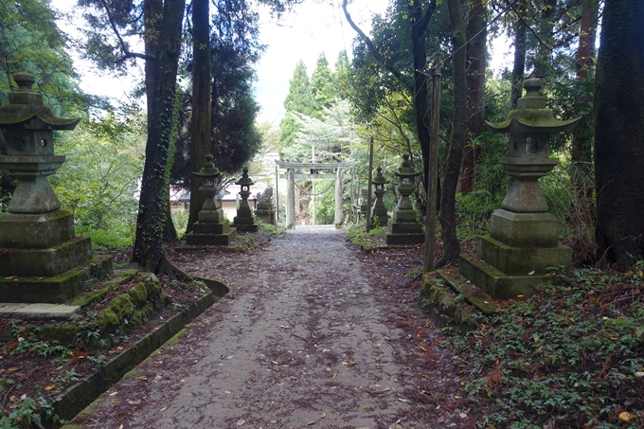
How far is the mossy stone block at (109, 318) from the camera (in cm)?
372.3
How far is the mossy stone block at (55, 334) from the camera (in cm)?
336.8
